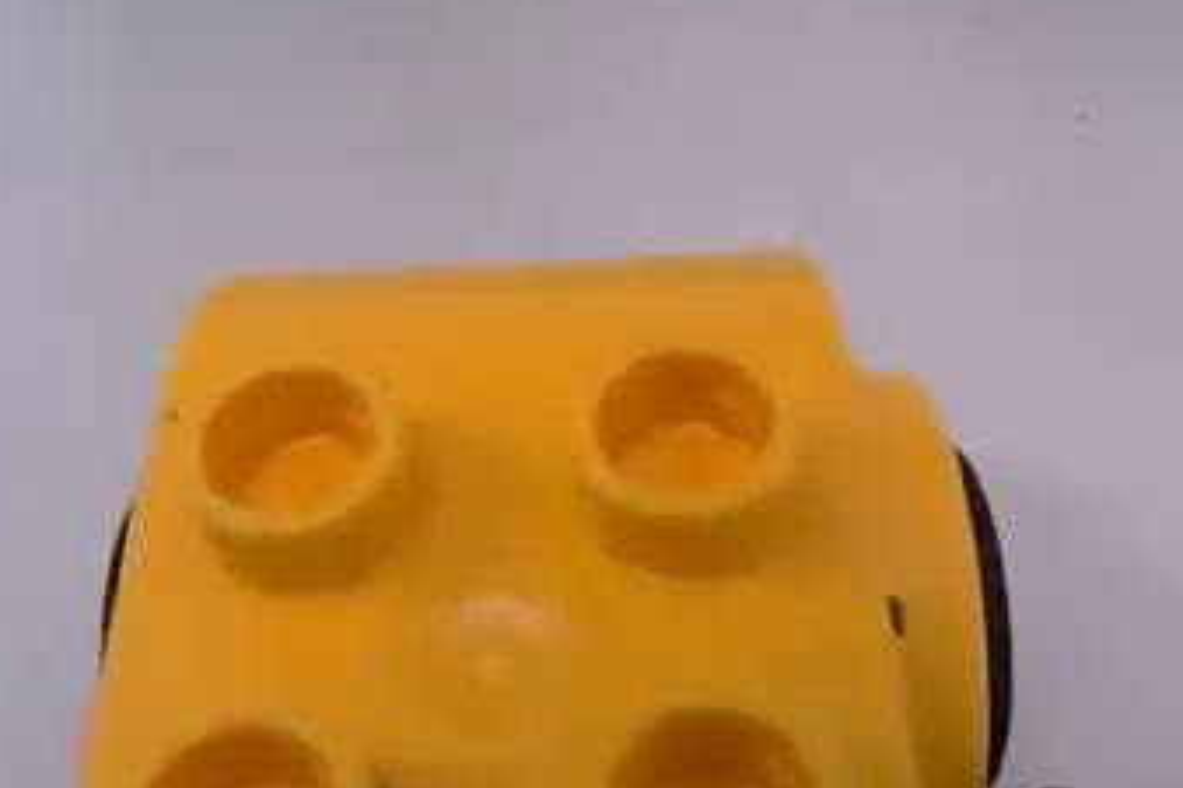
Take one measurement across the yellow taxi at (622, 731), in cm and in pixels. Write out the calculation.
Physical size ≈ 5.0 cm
Opposite edges: (92, 731), (992, 731)
Size in the image = 992 - 92 = 900 px
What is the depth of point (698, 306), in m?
0.078
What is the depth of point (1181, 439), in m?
0.126
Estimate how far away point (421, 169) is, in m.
0.153
